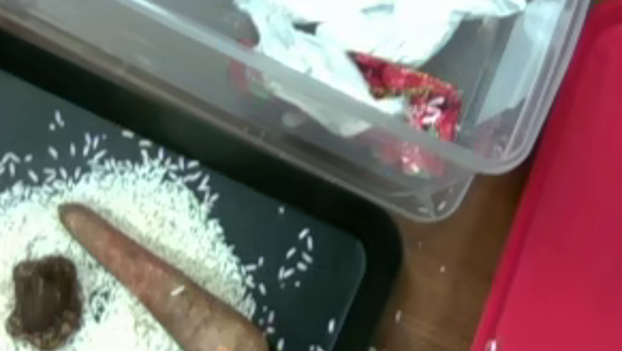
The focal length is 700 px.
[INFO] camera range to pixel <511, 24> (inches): 15.8
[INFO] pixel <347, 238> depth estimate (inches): 15.0
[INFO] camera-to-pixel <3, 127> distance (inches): 14.6
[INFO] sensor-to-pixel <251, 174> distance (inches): 14.7
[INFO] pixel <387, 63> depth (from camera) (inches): 14.9
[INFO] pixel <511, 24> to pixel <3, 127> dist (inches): 11.3
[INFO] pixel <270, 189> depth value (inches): 14.8
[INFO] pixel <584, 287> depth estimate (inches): 15.5
